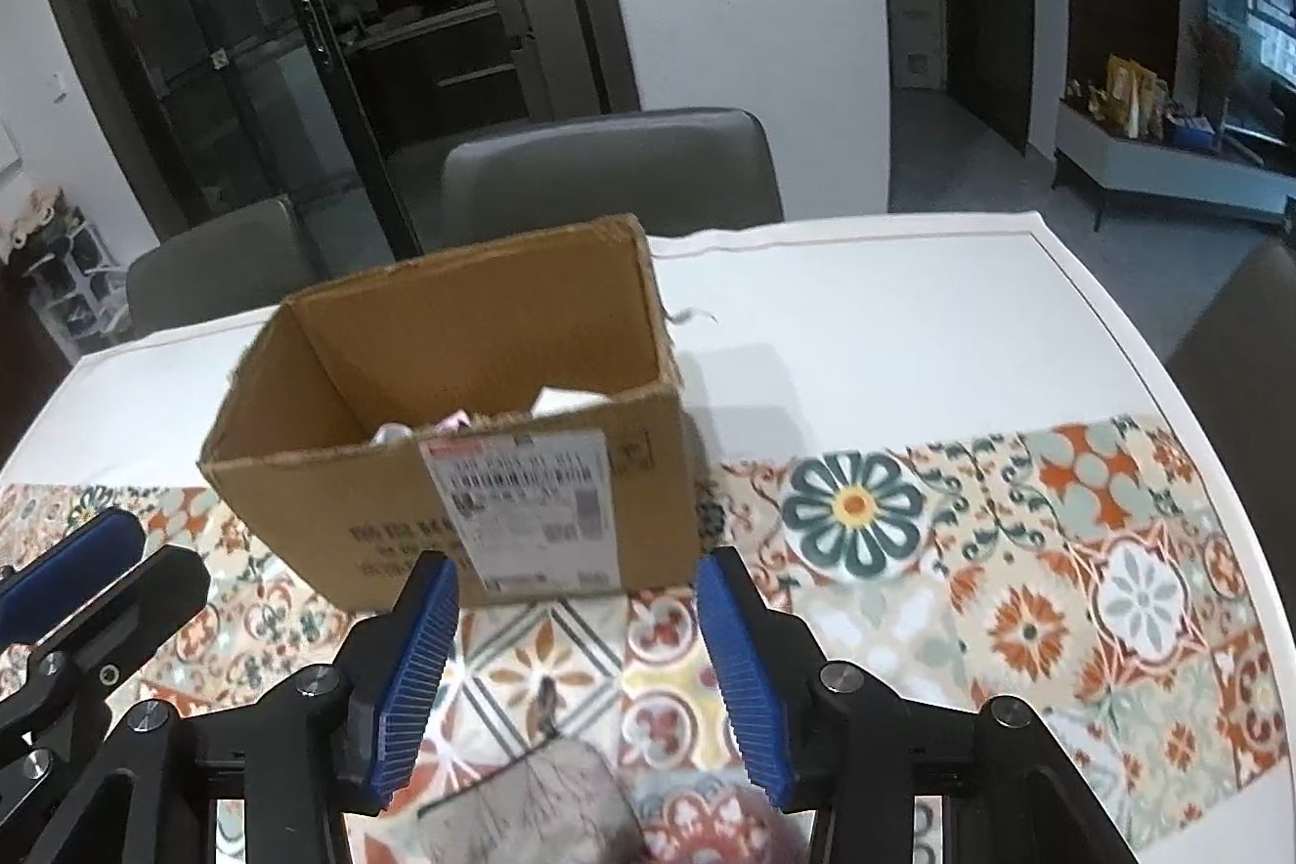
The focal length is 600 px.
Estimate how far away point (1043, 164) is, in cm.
181.5
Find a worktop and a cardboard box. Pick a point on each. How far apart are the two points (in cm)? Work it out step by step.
Worktop: pixel (910, 358), depth: about 39.7 cm
Cardboard box: pixel (470, 436), depth: about 22.8 cm
Gap in the image plane: about 29.1 cm
Depth gap = 39.7 - 22.8 = 16.9 cm
Distance = sqrt(gap in the image plane^2 + depth gap^2) = sqrt(29.1^2 + 16.9^2) = 33.7 cm
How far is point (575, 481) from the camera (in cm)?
24.7
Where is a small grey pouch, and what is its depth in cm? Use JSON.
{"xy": [539, 837], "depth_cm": 22.2}
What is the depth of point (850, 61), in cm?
106.9
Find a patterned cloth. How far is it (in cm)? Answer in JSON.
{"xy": [1057, 592], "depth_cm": 24.6}
